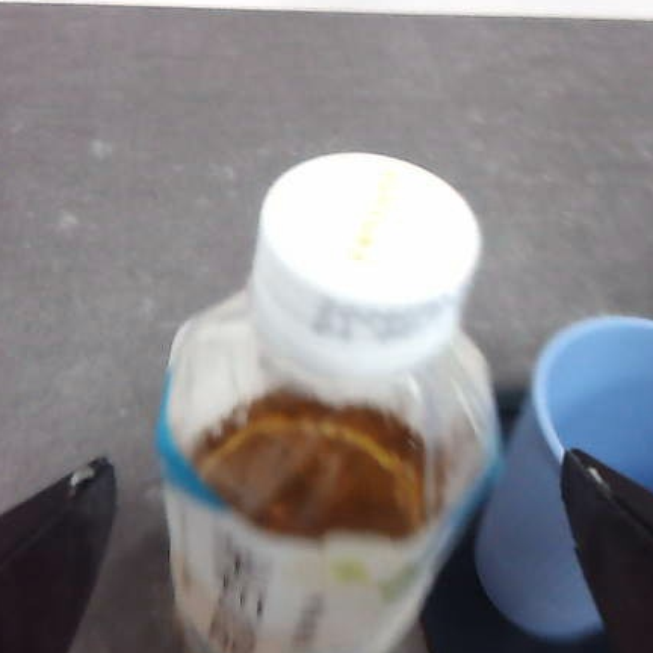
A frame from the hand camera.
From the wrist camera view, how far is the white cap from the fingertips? About 4.5 cm.
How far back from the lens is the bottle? About 11.6 cm.
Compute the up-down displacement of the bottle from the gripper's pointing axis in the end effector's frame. 0.6 cm up.
